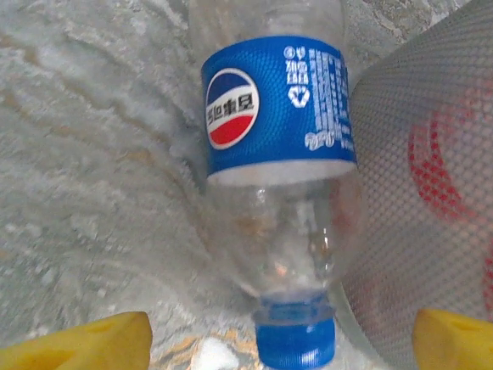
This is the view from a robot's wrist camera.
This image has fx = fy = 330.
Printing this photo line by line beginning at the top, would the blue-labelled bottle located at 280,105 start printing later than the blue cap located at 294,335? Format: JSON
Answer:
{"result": "no"}
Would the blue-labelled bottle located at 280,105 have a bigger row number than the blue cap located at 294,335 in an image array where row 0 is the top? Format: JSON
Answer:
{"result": "no"}
